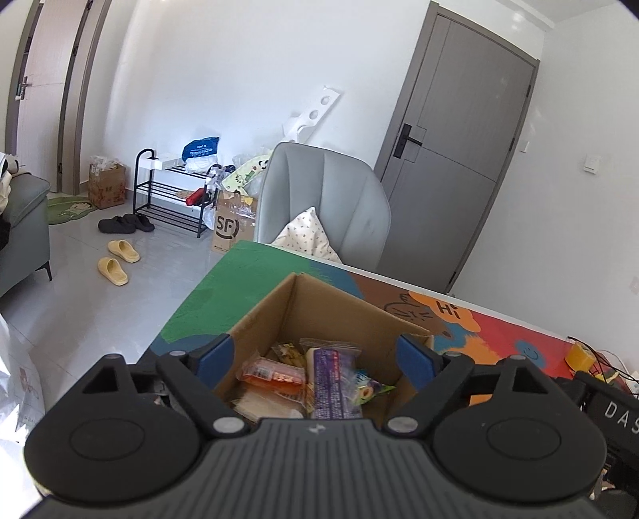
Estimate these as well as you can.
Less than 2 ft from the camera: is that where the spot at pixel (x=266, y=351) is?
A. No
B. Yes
B.
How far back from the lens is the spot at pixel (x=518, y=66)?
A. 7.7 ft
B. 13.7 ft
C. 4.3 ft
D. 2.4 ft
C.
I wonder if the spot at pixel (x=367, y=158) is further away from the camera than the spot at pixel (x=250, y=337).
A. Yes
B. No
A.
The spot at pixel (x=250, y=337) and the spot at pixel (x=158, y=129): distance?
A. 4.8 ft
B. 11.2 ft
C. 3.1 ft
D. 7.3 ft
D.
